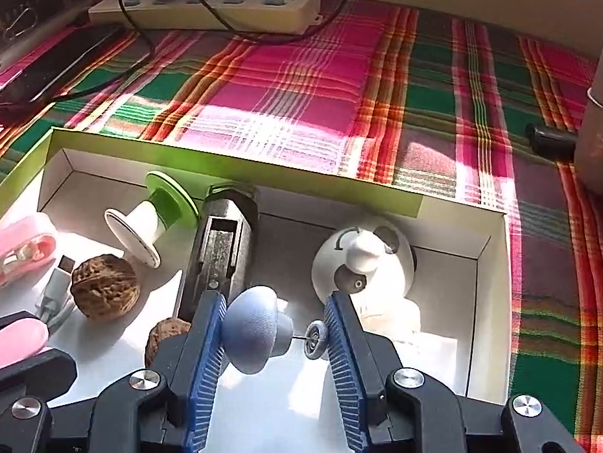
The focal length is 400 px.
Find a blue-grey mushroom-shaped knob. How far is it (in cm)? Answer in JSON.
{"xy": [253, 337], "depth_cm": 10.3}
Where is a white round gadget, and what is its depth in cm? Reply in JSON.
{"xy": [365, 269], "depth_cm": 15.0}
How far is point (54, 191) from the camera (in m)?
0.220
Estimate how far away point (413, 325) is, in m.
0.135
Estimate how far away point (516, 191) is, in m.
0.201
